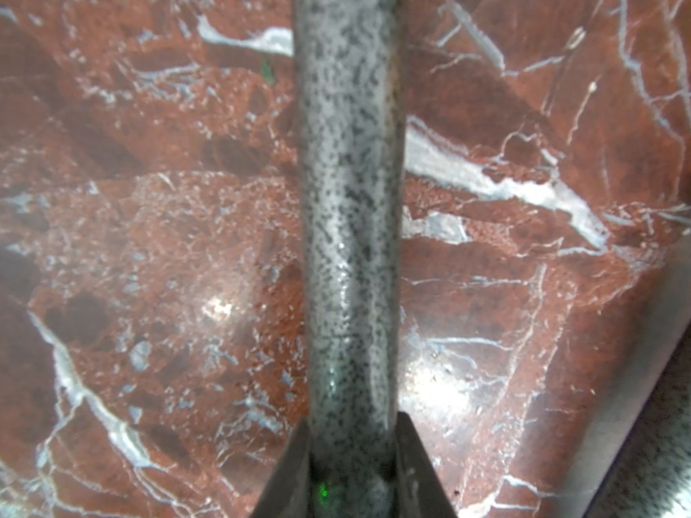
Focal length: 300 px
Give me the range from the camera to the spot at pixel 132,371. Give it in cm.
roughly 9.0 centimeters
What distance is there between the spot at pixel 132,371 and the spot at pixel 469,109? Give it in cm.
roughly 12.0 centimeters
Please give distance of the spot at pixel 435,176 from the spot at pixel 680,491. Give it in cm.
roughly 10.6 centimeters
How far do you reckon the spot at pixel 1,17 is from the spot at pixel 160,272? Give it in cm.
roughly 6.3 centimeters
